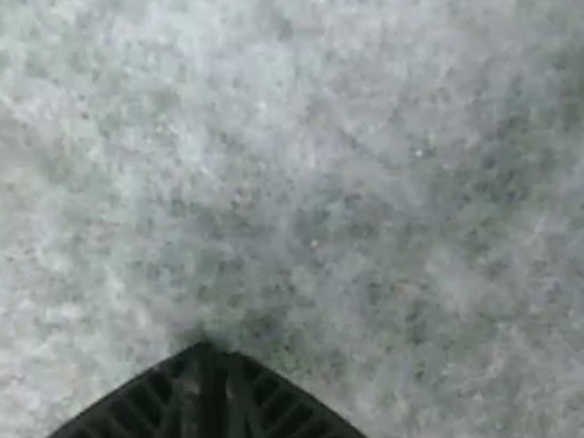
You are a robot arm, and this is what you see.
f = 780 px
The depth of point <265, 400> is 11.1 centimeters.
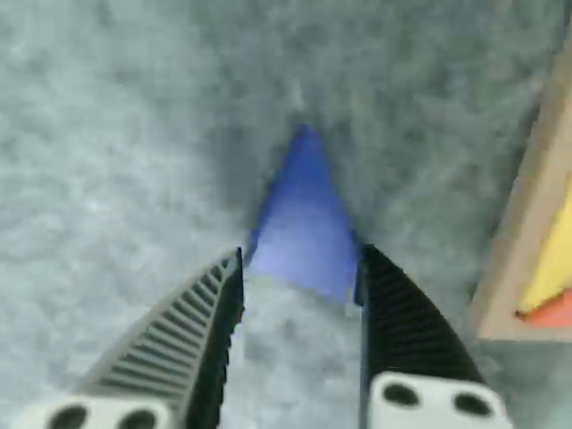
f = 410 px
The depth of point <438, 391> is 7.3 centimeters.
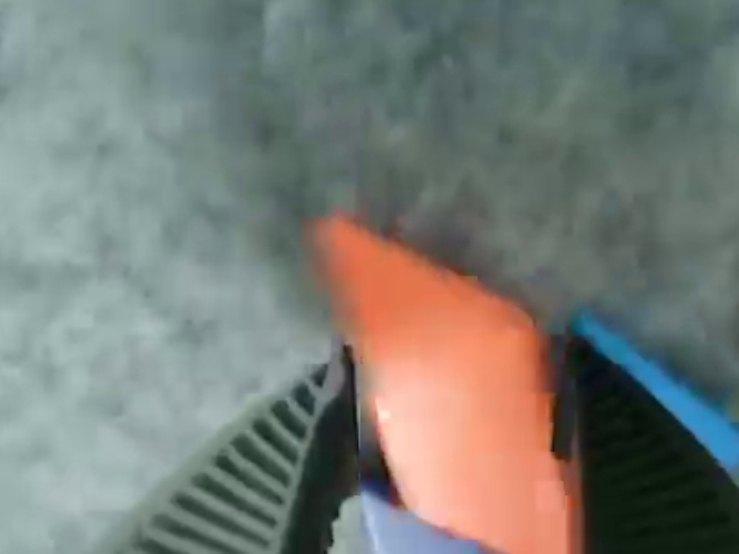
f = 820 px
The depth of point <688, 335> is 11.6 centimeters.
